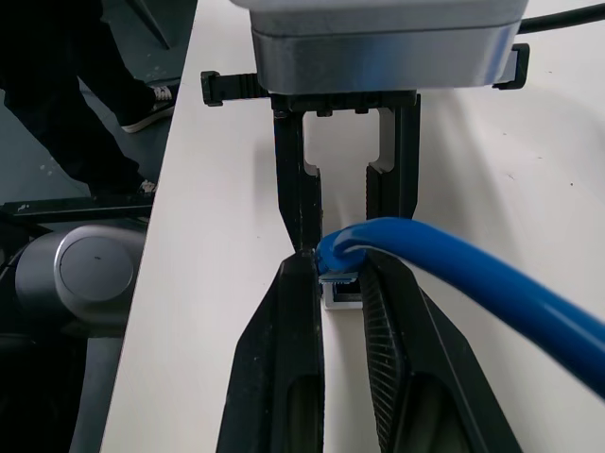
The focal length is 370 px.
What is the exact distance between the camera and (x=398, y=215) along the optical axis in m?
0.134

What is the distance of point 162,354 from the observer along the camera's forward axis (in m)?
0.159

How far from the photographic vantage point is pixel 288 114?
0.118 m

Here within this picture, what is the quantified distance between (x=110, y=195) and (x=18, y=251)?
80.9 cm

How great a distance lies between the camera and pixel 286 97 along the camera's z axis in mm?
112

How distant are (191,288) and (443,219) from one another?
118mm

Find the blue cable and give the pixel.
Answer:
(453, 274)

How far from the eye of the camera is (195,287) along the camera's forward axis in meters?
0.170

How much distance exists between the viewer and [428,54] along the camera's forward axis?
0.237ft

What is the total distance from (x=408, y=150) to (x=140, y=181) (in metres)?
1.119

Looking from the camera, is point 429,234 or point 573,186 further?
point 573,186

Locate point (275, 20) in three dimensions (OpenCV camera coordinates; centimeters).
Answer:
(-0.4, -4.1, 7.0)

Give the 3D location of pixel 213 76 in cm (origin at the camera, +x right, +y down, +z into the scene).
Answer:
(-2.8, -5.2, 12.3)

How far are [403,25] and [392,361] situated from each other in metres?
0.066

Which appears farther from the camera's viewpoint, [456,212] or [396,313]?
[456,212]

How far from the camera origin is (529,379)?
0.136 m

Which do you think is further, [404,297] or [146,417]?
[146,417]

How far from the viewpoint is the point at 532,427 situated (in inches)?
5.14
